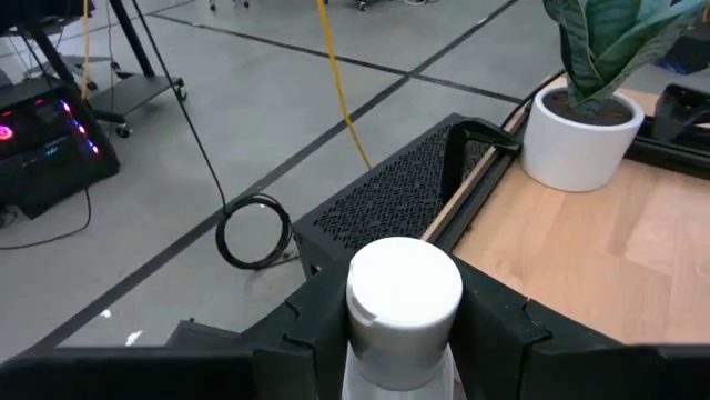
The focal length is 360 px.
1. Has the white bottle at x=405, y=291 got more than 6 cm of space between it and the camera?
yes
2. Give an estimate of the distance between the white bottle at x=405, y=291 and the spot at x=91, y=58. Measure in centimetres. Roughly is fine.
362 cm
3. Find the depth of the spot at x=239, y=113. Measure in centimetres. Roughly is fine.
228 cm
